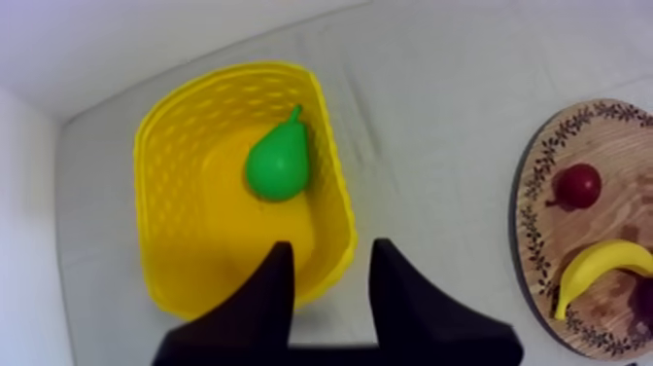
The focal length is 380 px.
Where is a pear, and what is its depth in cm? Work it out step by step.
Pixel: (278, 164)
Endpoints: (277, 125), (277, 200)
Apparent size = 200 − 125 = 75 px
Actual size ≈ 7.3 cm
Distance from the camera = focal length × actual size ÷ apparent size = 380 × 7.3 ÷ 75 = 37.0 cm
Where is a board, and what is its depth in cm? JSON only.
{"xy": [540, 185], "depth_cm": 36.5}
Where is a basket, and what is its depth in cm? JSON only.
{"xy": [170, 136], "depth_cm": 36.1}
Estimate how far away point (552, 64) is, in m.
0.41
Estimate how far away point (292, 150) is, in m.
0.35
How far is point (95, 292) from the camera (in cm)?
42.2
